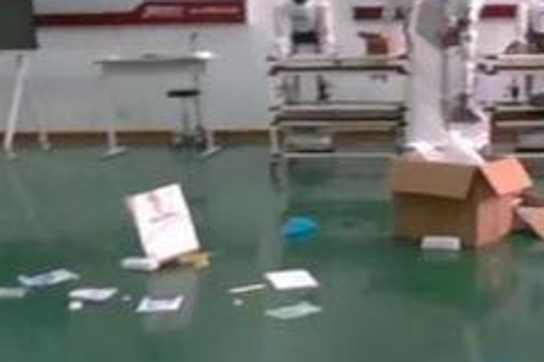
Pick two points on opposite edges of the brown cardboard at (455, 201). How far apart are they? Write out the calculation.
Physical size ≈ 59.1 cm
Endpoints: (394, 200), (512, 203)
Apparent size = √((512 - 394)² + (203 - 200)²) = 118 px
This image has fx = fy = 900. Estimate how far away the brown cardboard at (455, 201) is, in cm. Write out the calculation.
Distance = focal length · physical size / apparent size = 900 · 59.1 / 118 = 450.8 cm
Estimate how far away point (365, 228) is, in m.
4.96
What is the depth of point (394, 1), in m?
6.64
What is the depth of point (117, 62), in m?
6.85
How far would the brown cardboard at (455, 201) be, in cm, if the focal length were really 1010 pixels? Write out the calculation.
Distance = focal length · physical size / apparent size = 1010 · 59.1 / 118 = 505.9 cm
